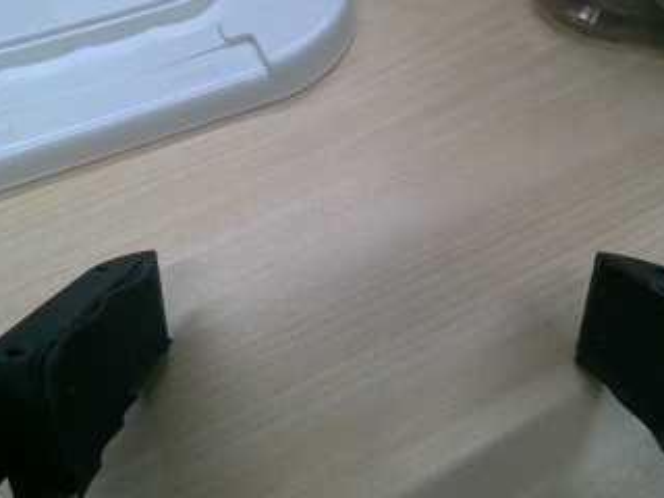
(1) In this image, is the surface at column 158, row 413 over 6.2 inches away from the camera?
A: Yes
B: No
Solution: B
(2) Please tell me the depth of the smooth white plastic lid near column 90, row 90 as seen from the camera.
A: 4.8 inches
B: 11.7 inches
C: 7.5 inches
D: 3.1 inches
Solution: A
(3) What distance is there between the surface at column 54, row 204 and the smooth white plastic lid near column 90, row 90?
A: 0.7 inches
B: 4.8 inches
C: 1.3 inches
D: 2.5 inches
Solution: C
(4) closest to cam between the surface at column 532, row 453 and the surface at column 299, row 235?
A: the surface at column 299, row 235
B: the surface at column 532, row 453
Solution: B
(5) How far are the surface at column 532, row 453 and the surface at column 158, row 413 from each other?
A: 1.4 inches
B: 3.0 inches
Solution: B
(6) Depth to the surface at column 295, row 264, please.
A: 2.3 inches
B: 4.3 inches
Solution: B
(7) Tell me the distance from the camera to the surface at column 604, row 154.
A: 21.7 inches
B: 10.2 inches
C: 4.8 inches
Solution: C
